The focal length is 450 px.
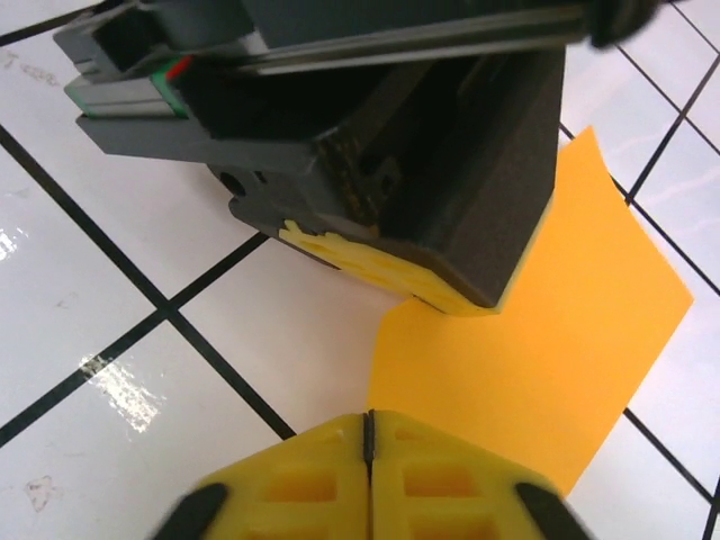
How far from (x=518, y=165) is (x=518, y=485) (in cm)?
5.3

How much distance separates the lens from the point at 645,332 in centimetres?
19.6

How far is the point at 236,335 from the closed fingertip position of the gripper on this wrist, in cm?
5.9

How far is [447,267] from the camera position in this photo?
0.069 metres

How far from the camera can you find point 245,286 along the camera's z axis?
141 millimetres

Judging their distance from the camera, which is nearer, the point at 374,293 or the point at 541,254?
the point at 374,293

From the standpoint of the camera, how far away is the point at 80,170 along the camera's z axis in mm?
135

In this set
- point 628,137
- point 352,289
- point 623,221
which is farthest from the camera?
point 628,137

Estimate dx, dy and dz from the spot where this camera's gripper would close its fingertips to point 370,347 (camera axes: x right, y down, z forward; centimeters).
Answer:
(0.2, -1.0, 5.6)

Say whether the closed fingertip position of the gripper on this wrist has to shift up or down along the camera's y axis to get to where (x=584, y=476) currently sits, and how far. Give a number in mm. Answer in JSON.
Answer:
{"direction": "down", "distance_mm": 39}

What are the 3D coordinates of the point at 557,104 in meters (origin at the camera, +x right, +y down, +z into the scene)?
(0.040, -0.035, 0.089)

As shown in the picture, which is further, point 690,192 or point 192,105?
point 690,192

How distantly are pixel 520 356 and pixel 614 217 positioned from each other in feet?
0.324

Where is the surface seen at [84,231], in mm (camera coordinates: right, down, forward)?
(-81, -13, 129)

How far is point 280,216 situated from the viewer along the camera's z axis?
8.5 centimetres

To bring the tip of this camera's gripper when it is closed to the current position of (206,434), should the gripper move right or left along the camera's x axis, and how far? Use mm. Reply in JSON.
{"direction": "left", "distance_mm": 45}

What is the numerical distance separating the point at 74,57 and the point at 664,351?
235mm

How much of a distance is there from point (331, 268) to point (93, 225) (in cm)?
7.4

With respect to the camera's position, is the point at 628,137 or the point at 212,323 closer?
the point at 212,323

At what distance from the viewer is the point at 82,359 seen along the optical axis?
0.388 feet

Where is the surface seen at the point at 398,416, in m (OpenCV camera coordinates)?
(0.008, 0.028, 0.087)

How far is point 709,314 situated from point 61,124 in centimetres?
28.7

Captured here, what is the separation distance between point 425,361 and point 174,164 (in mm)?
107

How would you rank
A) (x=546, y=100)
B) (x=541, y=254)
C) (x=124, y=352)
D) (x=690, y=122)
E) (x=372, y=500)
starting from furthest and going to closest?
(x=690, y=122), (x=541, y=254), (x=124, y=352), (x=546, y=100), (x=372, y=500)

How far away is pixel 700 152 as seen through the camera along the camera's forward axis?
0.876 ft

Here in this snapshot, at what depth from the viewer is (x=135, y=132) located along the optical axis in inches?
3.04

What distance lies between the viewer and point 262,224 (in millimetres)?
96
